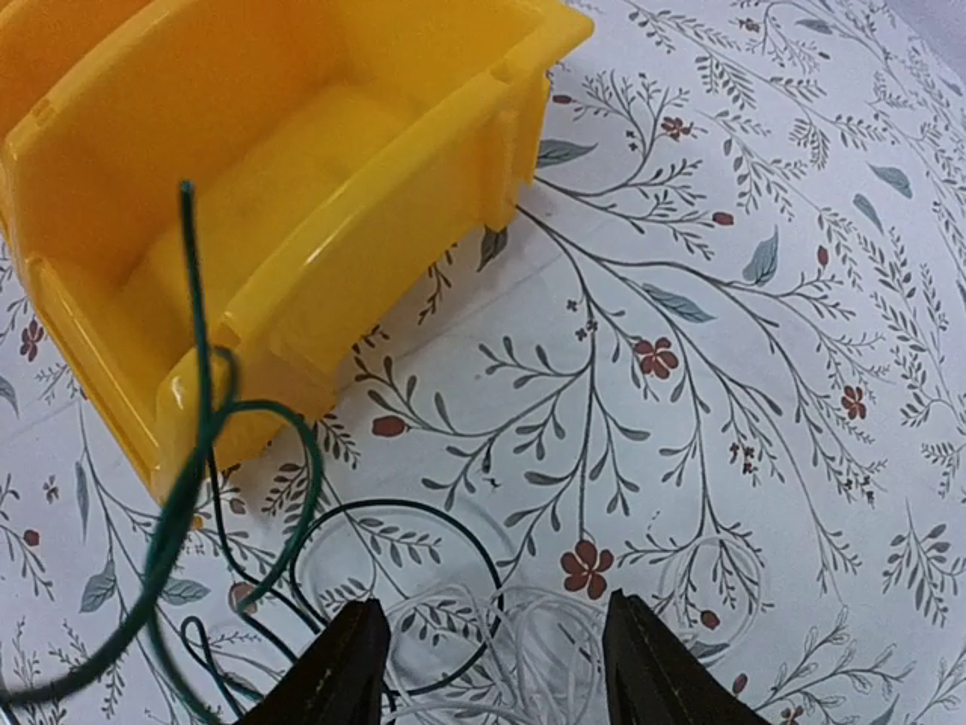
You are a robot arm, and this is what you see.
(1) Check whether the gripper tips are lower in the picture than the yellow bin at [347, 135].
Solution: Yes.
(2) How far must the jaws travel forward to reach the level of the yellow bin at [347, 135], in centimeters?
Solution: The forward offset of the yellow bin at [347, 135] from the gripper's fingertips along the approach axis is 15 centimeters.
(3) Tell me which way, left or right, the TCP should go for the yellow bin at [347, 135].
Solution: For alignment with the yellow bin at [347, 135], the direction of travel is left.
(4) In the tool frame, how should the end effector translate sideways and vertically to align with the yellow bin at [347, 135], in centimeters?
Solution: The alignment correction needed for the yellow bin at [347, 135] in the end effector's frame is 6 centimeters left and 9 centimeters up.
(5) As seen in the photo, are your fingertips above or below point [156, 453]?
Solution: The fingertips appear below point [156, 453] in the photo.
